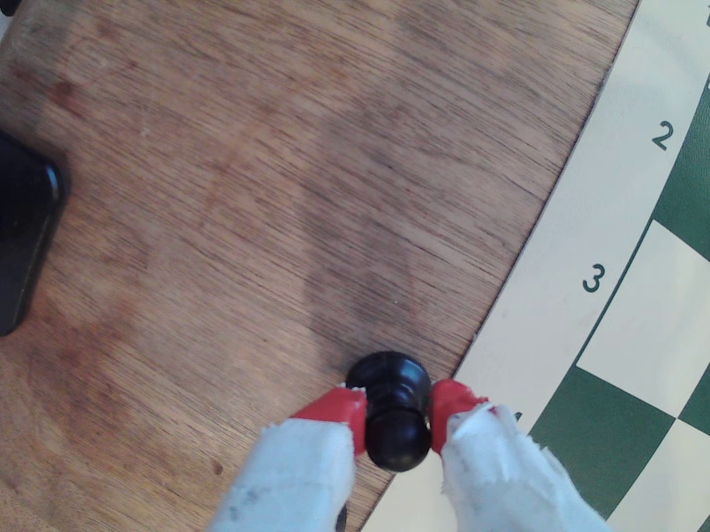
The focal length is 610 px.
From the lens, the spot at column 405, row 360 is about 12.5 cm away.
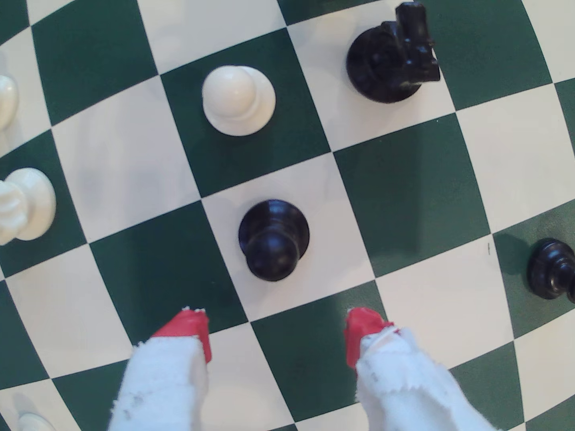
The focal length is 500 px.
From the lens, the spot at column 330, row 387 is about 14.0 cm away.
